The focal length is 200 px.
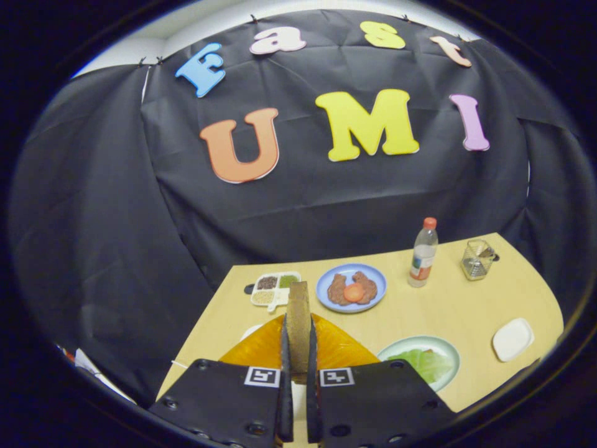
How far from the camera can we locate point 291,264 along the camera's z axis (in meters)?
0.743

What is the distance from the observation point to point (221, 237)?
86.2cm

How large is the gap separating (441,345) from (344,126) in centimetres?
80.9

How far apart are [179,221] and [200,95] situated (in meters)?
0.646

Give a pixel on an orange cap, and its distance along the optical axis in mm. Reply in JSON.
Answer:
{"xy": [430, 223], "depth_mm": 407}

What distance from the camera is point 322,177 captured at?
2.403 ft

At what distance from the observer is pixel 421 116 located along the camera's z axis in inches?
21.48

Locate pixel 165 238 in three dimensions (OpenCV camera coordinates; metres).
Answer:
(-0.565, 0.064, 0.714)

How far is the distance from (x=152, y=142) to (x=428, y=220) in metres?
1.035

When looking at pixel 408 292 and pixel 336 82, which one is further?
pixel 336 82

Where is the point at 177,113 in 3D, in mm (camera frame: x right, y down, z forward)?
(-516, -540, 599)

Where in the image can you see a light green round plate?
(446, 348)

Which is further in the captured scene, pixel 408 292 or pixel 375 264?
pixel 375 264

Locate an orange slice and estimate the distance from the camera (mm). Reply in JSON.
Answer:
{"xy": [351, 287], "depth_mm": 527}

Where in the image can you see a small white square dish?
[512, 339]

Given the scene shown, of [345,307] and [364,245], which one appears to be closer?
[345,307]

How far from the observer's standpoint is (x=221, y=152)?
0.698 m

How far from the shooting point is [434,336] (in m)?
0.285

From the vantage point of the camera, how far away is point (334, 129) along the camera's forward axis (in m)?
0.645

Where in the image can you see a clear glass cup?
(477, 259)

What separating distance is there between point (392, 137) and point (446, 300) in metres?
0.655

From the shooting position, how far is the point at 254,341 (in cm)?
9.5

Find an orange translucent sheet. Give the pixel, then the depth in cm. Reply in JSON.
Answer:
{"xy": [334, 348], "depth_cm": 8.7}
